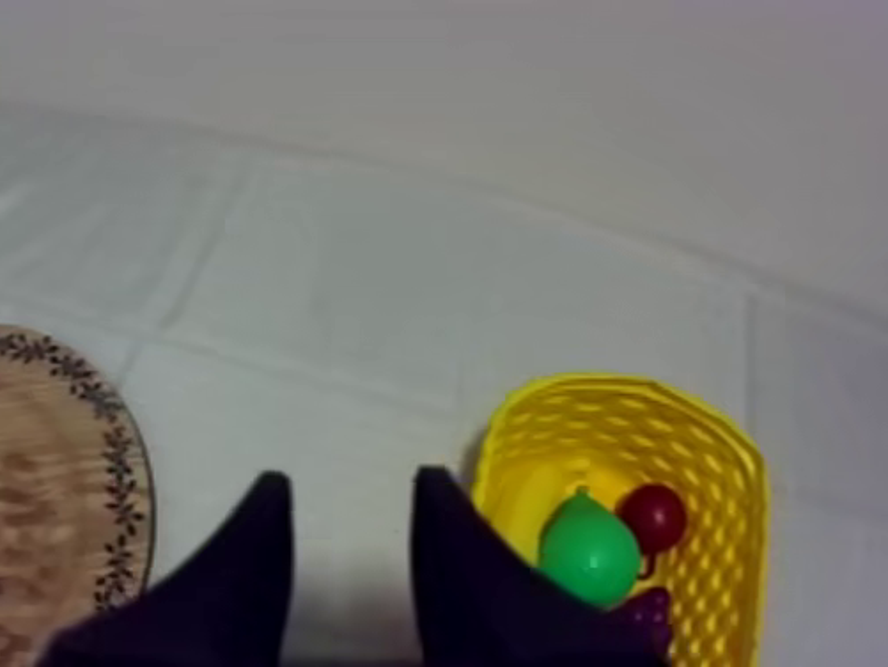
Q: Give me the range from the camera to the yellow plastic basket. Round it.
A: It's roughly 0.42 m from the lens.
